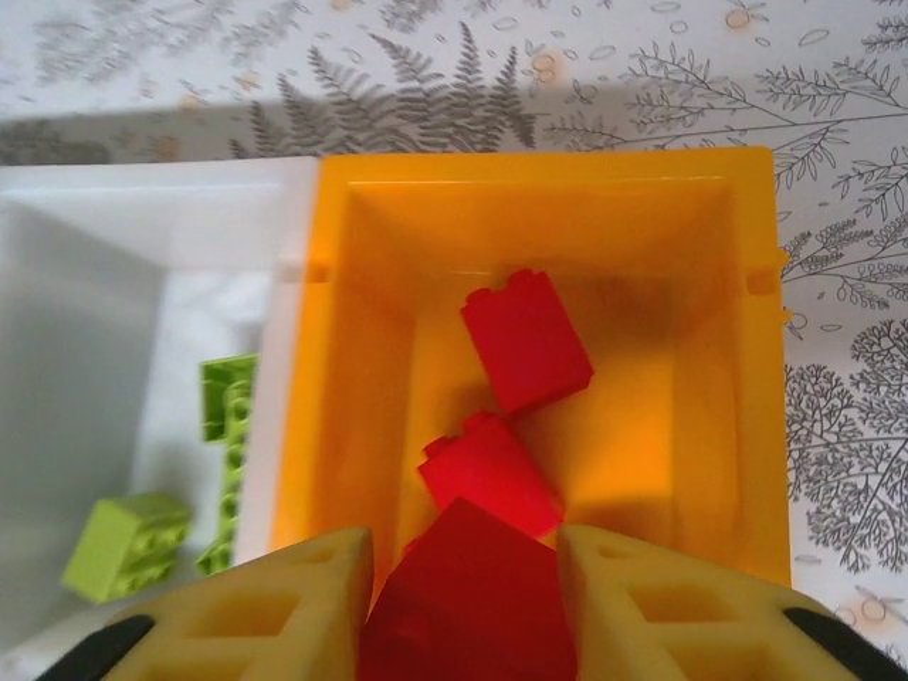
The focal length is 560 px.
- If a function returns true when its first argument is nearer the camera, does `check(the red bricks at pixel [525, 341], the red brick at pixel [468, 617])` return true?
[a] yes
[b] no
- [b] no
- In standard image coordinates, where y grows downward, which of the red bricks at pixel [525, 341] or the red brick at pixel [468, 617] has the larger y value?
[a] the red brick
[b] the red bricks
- [a] the red brick
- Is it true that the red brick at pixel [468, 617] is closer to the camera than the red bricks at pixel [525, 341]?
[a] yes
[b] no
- [a] yes
